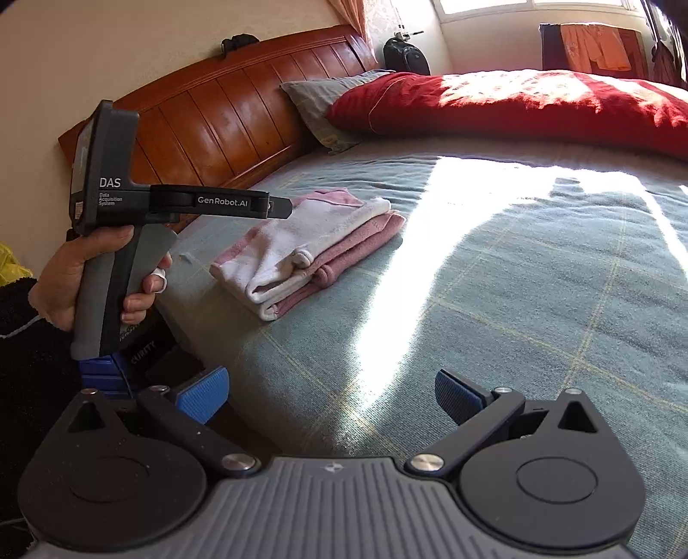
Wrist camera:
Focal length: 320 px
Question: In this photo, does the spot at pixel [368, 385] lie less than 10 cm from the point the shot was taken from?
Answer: no

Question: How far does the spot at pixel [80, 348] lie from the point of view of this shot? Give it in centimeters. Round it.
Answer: around 18 cm

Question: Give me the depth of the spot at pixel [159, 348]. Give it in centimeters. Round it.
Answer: around 96 cm

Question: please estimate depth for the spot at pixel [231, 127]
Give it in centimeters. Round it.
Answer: around 102 cm

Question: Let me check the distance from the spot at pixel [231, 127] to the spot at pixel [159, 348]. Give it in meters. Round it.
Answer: around 0.82 m

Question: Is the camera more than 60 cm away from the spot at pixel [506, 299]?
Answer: no

